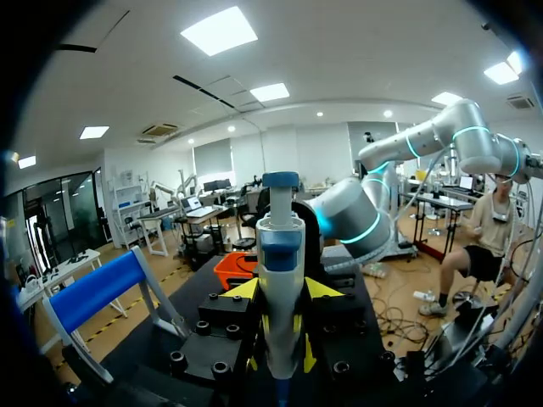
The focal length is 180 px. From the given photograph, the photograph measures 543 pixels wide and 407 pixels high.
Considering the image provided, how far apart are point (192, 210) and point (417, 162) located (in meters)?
6.131

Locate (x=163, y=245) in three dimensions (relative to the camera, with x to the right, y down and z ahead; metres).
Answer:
(-2.067, 0.592, 2.662)

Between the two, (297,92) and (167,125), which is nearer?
(297,92)

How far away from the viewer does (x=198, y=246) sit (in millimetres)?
2540

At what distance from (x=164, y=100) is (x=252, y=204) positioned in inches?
112.39

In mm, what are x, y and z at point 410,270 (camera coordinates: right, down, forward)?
(1467, 667, 1571)

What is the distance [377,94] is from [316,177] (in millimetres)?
3020

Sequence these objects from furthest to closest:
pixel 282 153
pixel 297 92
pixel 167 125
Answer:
pixel 282 153 > pixel 167 125 > pixel 297 92

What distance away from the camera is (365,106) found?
3.232 meters

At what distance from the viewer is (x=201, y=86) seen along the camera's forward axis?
201.2 centimetres

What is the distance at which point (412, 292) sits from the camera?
123.8cm

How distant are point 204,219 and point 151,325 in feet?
5.733

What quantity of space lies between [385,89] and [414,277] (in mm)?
3179

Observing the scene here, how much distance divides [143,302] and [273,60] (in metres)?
3.324

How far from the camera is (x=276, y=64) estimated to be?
1778 millimetres

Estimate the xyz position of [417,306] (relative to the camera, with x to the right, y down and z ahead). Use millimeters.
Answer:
(1184, 816, 1050)

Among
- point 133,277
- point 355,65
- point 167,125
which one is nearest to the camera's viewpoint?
point 133,277

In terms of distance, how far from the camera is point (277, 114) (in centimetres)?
382.2

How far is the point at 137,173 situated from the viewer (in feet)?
12.210

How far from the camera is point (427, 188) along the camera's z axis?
3.212 meters

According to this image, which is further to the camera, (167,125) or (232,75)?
(167,125)

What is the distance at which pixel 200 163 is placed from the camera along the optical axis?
5.806 m

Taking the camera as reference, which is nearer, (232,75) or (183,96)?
(232,75)
